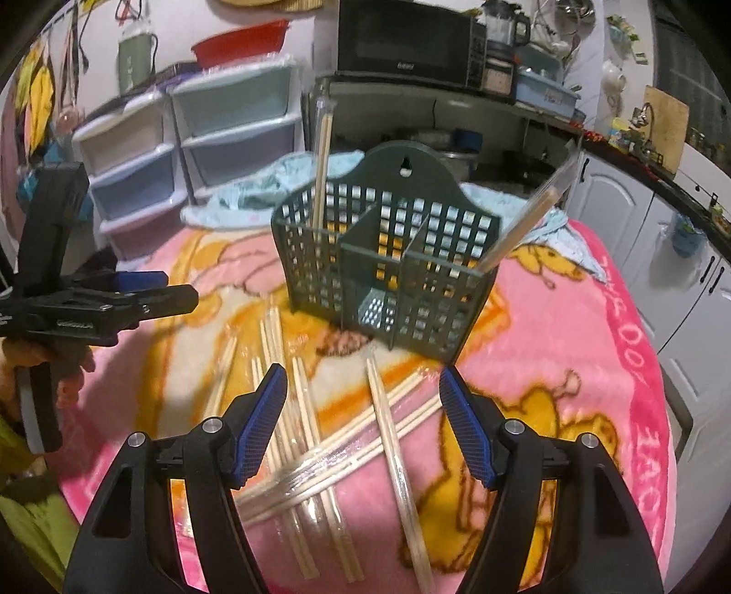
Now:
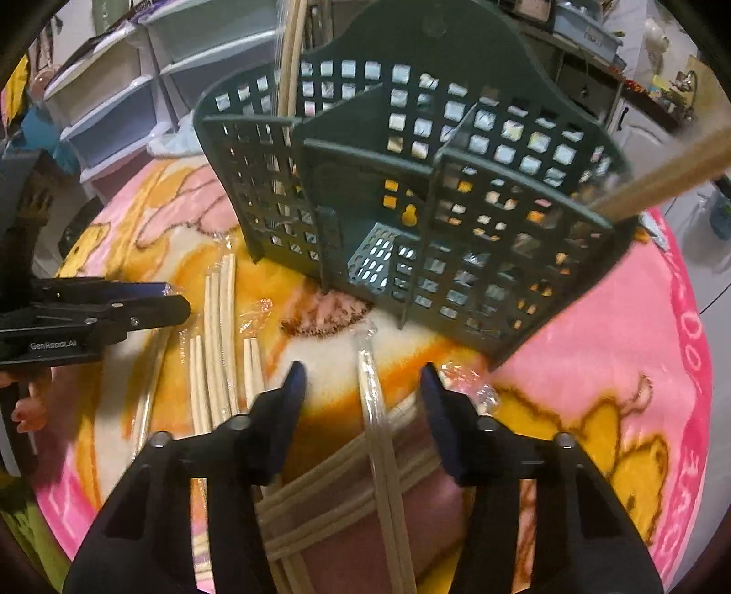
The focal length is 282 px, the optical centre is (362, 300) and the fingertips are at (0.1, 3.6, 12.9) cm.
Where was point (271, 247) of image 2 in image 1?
[306, 303]
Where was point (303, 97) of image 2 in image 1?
[327, 206]
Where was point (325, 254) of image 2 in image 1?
[345, 307]
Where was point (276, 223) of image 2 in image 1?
[314, 287]
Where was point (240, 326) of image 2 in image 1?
[288, 351]
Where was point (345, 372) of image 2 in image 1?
[359, 375]
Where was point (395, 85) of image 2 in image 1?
[383, 204]
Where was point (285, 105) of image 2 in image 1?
[318, 212]
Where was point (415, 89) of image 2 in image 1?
[394, 207]
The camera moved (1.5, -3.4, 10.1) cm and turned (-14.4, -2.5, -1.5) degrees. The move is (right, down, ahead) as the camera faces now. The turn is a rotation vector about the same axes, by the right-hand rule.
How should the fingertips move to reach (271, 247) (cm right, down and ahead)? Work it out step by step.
Match in image 1: (306, 303)
Lens distortion: too large to triangulate
Depth ≈ 16.8 cm
Right of the camera ≈ -5.8 cm
Down from the camera ≈ -3.3 cm
From the fingertips = (right, down, depth) - fingertips = (-5.8, -3.3, 16.8) - (0.1, 3.6, 12.9) = (-5.9, -6.9, 3.9) cm
Would the fingertips close on that exact spot? no
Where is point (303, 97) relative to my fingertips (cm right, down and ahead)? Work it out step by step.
Match in image 1: (327, 206)
Lens distortion: too large to triangulate
Depth ≈ 13.4 cm
Right of the camera ≈ -3.6 cm
Down from the camera ≈ -12.2 cm
From the fingertips = (right, down, depth) - fingertips = (-3.6, -12.2, 13.4) - (0.1, 3.6, 12.9) = (-3.7, -15.8, 0.5) cm
Would the fingertips close on that exact spot? no
